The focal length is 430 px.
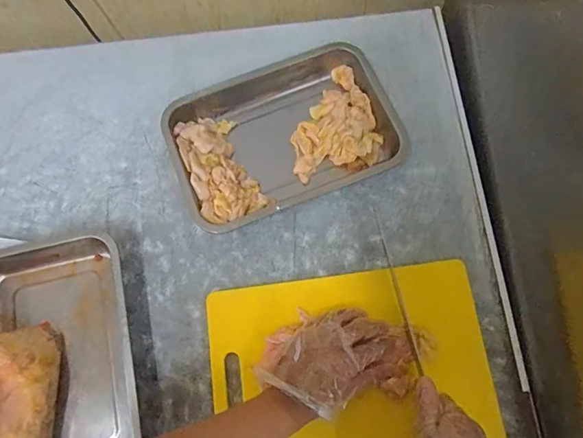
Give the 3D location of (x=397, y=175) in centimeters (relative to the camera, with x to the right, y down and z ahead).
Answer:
(15.6, -6.4, 62.8)

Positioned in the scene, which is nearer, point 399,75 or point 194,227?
point 194,227

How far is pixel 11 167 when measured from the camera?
65.4 cm

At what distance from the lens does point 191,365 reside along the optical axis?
0.564 metres

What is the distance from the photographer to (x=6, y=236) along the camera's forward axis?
62.4 centimetres

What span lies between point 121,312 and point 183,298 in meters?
0.082

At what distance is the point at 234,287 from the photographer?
1.911 ft

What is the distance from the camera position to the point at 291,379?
50.0 cm

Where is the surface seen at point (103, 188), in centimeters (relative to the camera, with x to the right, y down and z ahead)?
(-28.0, -4.6, 63.8)

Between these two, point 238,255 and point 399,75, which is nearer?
point 238,255

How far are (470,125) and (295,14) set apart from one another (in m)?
0.493

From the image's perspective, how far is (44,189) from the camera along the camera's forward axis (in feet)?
2.109

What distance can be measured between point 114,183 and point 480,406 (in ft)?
1.900

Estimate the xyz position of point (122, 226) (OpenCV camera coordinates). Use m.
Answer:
(-0.245, 0.010, 0.620)

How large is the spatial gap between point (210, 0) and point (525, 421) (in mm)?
910

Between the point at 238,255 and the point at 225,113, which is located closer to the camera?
the point at 238,255

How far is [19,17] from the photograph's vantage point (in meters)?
0.926

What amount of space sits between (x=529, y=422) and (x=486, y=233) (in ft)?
0.794

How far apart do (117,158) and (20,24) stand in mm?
552

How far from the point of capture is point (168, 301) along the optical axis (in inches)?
23.06

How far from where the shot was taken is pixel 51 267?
59.4 cm
